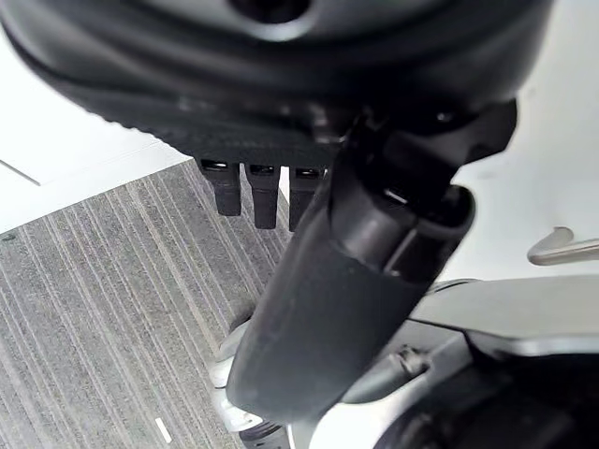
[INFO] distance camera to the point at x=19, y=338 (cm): 51.3
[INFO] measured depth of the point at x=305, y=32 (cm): 4.5
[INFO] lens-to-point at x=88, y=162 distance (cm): 50.4
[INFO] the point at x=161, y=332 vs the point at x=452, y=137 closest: point at x=452, y=137
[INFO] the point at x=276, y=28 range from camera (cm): 4.4
